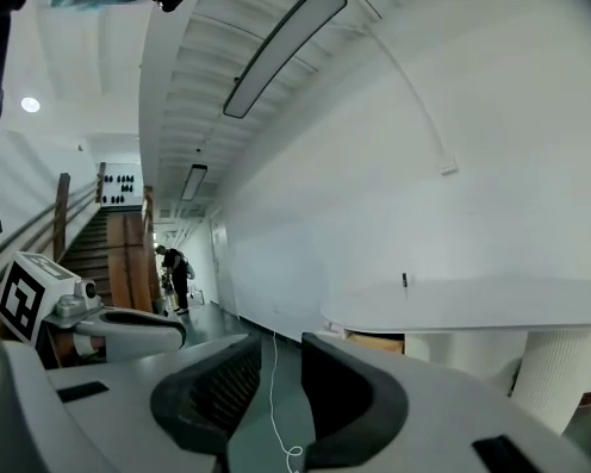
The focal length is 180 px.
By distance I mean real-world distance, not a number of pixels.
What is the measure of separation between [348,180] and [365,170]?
0.134 metres

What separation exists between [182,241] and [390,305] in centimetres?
480.8

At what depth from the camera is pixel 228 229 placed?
2779 mm

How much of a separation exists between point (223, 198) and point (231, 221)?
0.506 m

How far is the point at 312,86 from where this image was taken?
52.51 inches

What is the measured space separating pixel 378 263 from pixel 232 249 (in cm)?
219.2

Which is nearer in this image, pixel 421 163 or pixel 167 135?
pixel 421 163

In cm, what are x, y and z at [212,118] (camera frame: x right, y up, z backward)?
(-83.7, 125.3, -158.5)

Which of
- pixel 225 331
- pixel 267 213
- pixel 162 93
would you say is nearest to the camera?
pixel 162 93

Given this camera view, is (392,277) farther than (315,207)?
No

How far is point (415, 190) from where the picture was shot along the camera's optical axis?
2.933 ft

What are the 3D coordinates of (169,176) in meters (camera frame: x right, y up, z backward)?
(-1.909, 0.947, -2.321)

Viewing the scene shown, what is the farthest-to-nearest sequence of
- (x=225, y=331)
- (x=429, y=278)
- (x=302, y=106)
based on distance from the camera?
(x=225, y=331) → (x=302, y=106) → (x=429, y=278)

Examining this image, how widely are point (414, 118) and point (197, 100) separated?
1.746m

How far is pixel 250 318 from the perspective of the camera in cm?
241.8

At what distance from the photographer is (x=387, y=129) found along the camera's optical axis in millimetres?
960

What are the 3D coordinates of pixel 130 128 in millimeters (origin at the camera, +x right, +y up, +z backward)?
(-3493, 2440, -2653)

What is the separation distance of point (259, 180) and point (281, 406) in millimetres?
2133

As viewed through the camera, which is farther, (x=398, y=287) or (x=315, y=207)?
(x=315, y=207)

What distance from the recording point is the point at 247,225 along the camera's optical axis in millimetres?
2287

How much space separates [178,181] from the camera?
252.1cm

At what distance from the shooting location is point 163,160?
1.934 m

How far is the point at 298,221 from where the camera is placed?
5.201 feet
